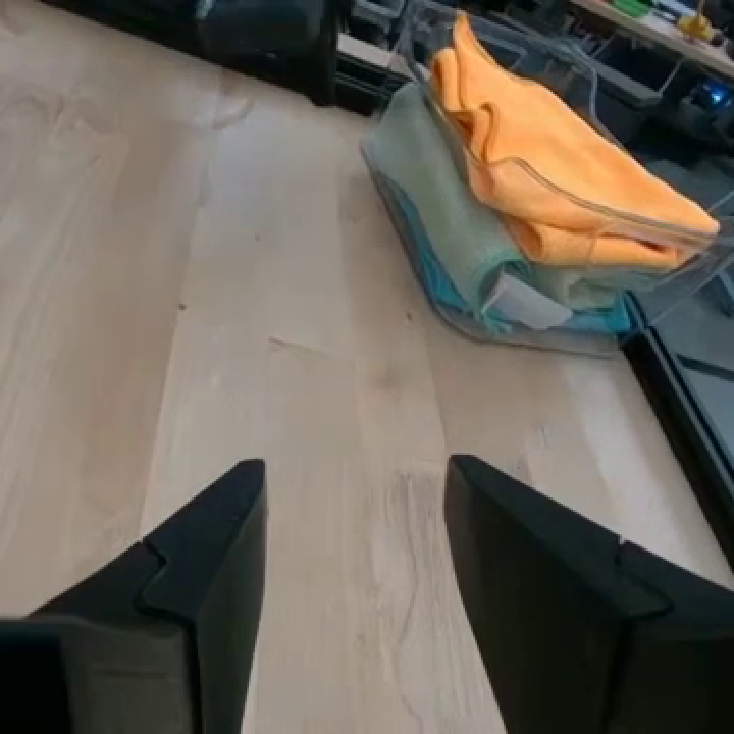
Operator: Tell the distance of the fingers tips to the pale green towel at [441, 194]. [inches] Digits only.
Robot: 13.6
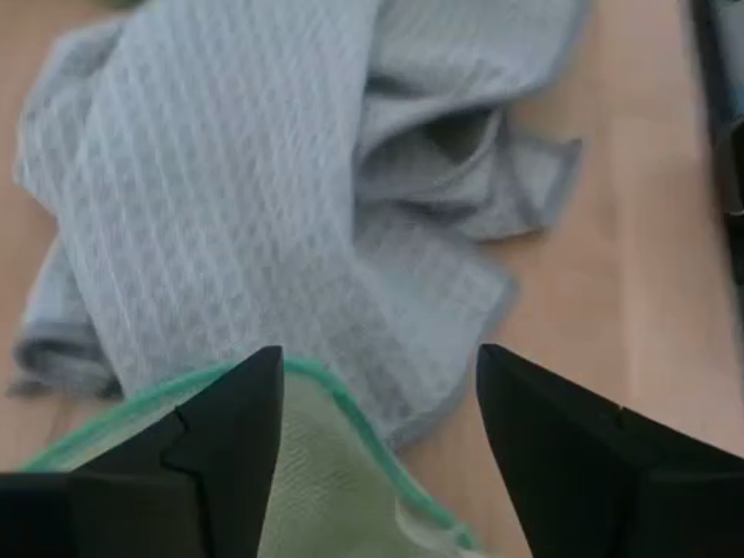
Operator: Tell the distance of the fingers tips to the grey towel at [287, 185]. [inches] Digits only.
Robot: 2.7
